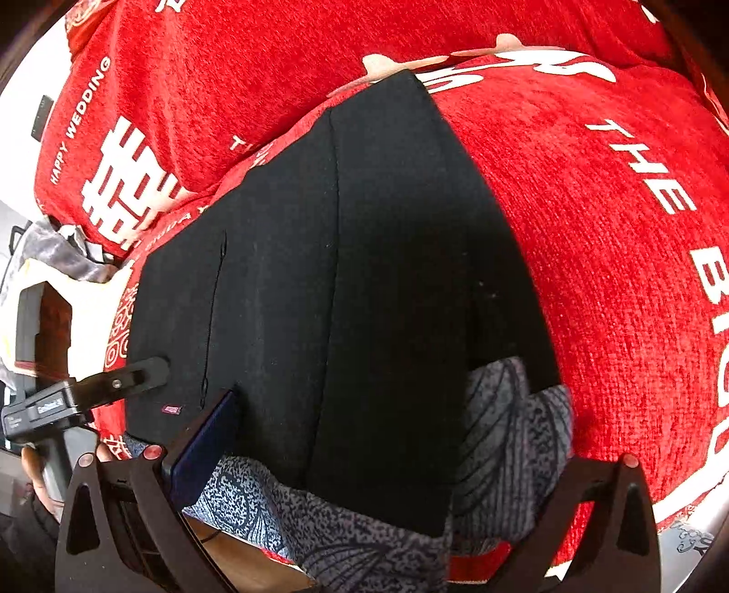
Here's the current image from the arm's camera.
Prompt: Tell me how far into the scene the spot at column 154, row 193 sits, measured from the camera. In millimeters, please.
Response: 452 mm

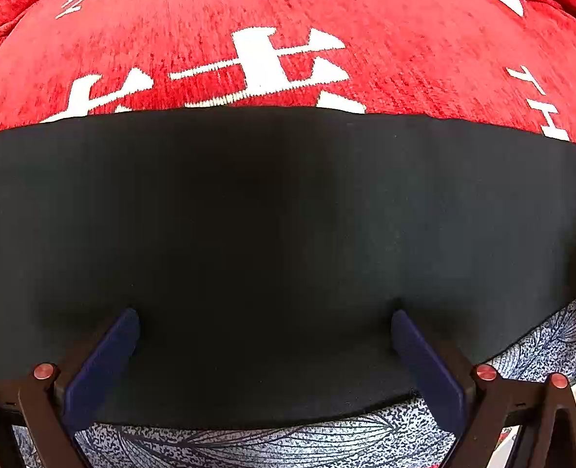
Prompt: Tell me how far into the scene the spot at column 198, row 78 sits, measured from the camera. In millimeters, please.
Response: 135 mm

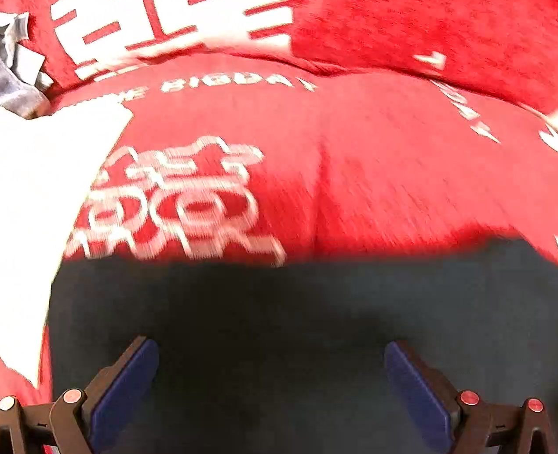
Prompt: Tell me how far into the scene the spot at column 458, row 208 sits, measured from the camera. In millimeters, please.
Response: 177 mm

